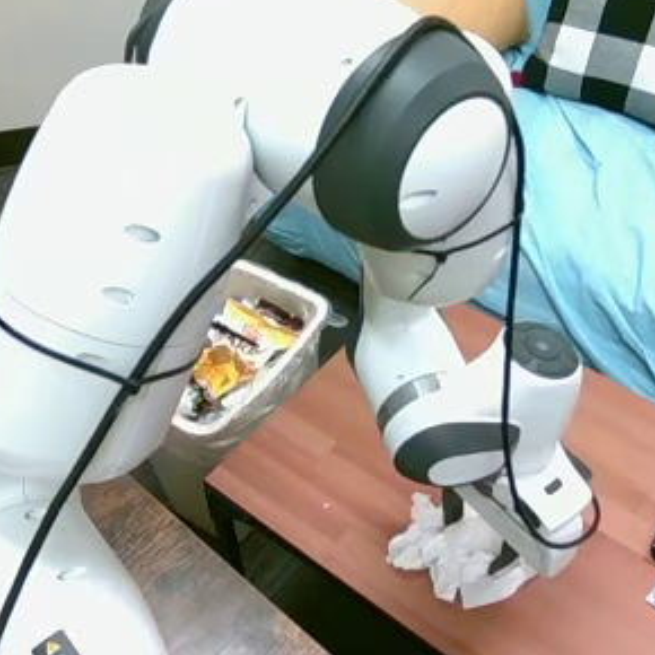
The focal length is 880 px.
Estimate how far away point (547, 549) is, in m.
0.835
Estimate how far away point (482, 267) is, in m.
0.550
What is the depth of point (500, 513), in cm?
88.9
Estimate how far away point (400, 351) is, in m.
0.772
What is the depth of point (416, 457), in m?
0.729
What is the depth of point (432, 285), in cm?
56.4
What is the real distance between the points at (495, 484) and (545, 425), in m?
0.096
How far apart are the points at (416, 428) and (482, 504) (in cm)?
22.0
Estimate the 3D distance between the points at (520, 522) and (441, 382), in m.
0.210
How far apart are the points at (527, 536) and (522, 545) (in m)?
0.018
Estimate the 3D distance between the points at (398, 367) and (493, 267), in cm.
22.7
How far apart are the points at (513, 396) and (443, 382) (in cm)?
5.9
